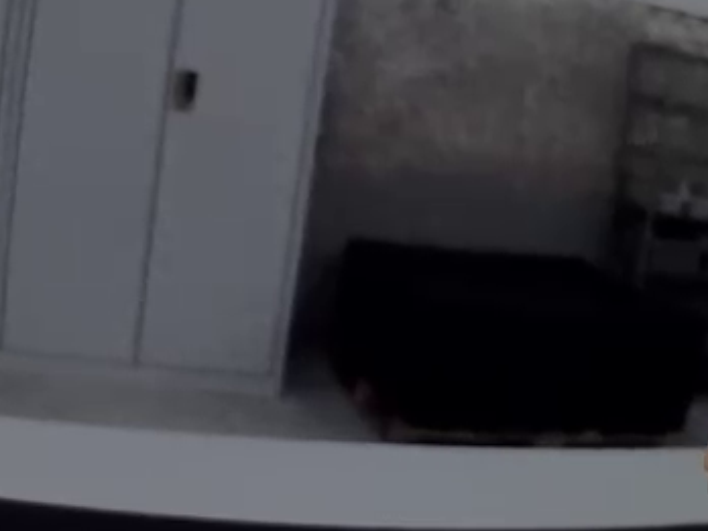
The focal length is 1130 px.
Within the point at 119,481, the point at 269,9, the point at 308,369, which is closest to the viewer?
the point at 119,481

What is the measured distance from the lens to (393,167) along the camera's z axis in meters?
4.06

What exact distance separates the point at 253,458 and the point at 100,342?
2279 millimetres

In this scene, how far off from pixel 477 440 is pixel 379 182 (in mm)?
1132

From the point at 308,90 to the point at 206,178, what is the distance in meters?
0.40

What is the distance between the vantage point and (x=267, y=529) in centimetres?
96.6

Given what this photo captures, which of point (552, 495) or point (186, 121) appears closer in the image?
point (552, 495)

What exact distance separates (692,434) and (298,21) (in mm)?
2013

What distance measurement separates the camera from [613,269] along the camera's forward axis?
168.26 inches

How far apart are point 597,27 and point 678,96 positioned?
1.450ft

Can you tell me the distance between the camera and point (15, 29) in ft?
10.30

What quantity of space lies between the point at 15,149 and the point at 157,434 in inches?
87.78

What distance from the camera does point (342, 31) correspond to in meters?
3.92

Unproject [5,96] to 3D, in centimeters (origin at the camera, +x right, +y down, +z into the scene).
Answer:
(-103.3, -49.5, 317.3)

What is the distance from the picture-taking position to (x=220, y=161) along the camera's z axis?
3.28 m

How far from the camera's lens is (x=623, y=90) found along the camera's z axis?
4.15 m

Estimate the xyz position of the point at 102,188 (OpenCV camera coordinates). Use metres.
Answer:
(-0.741, -0.225, 3.253)

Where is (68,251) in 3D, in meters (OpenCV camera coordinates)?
(-0.852, -0.038, 3.273)

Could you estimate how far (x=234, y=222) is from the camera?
10.900 ft

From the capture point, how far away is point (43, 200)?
3237mm

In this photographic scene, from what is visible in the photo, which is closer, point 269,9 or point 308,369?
point 269,9

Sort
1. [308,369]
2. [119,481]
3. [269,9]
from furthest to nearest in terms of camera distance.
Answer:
[308,369] > [269,9] > [119,481]

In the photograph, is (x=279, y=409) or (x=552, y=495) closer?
(x=552, y=495)
